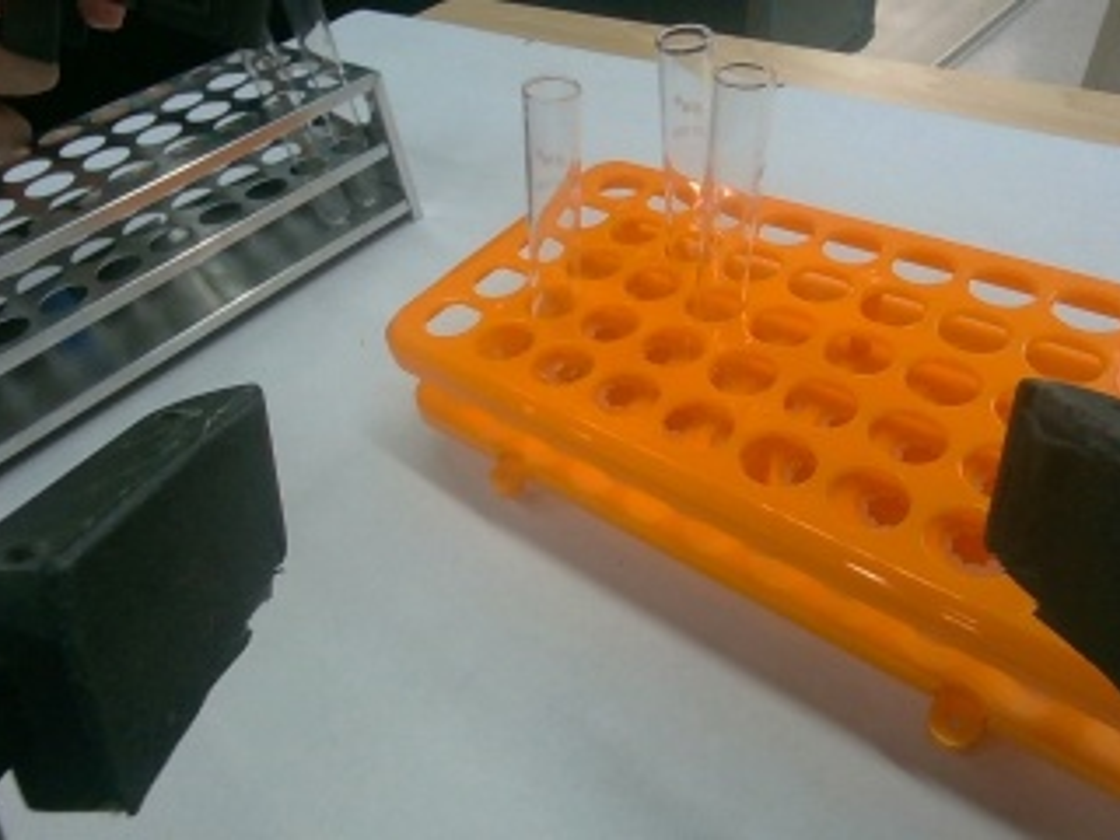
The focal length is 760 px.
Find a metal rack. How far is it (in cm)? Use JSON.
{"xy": [82, 264], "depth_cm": 30.1}
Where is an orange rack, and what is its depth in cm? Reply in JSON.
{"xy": [890, 435], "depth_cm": 18.5}
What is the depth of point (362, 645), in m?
0.22
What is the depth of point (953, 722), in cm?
16.6
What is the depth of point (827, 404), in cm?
19.6
